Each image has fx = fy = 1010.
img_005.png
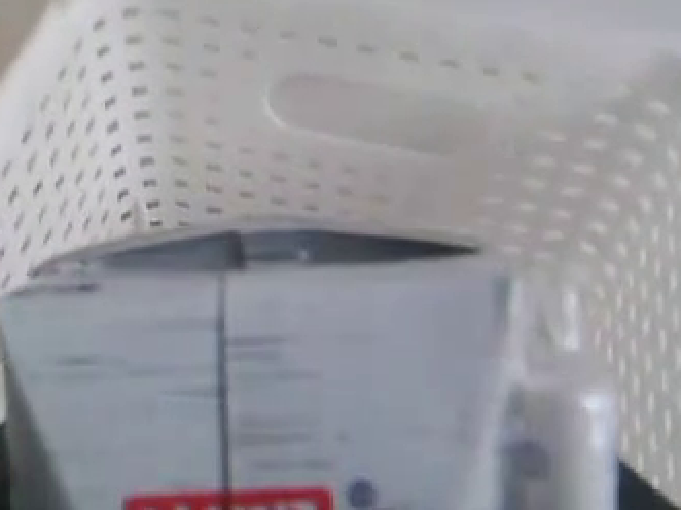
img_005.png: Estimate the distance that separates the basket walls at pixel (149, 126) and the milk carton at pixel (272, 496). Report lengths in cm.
approx. 19.5 cm

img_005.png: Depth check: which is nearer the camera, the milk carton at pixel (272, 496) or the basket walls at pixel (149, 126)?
the milk carton

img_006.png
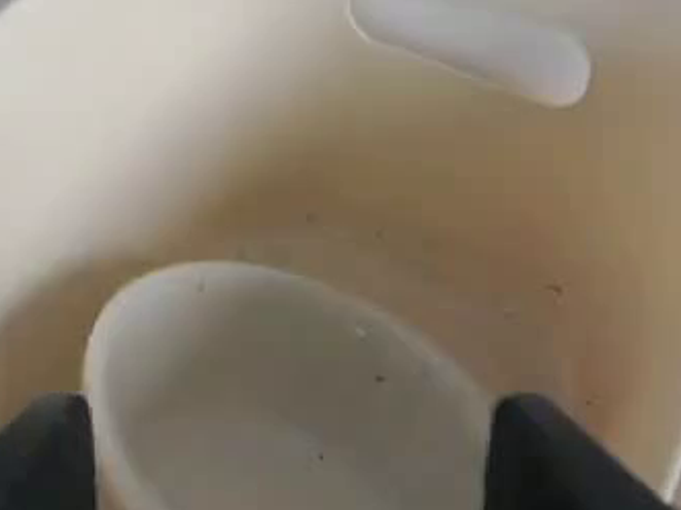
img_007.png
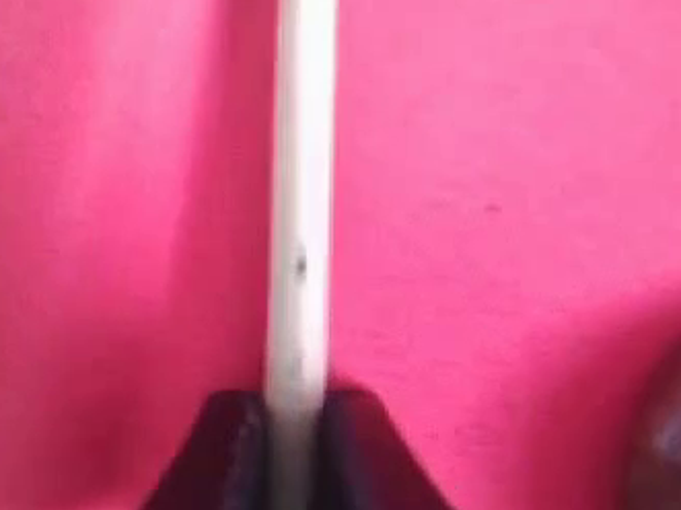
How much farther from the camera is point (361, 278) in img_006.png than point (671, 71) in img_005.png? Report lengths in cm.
15.8 cm

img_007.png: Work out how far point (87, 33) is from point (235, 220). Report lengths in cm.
approx. 2.6 cm

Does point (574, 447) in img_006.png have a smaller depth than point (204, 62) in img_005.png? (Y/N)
Y

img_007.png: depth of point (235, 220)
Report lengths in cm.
approx. 11.4 cm

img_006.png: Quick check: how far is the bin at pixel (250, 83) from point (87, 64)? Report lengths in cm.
approx. 6.9 cm

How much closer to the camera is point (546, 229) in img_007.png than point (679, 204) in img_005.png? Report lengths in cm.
10.4 cm

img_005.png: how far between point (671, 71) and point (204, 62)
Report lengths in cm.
approx. 10.6 cm

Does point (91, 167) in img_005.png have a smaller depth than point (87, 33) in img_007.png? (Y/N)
N

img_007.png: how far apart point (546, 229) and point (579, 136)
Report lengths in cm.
approx. 1.1 cm

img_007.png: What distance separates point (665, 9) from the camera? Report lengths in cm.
approx. 10.5 cm

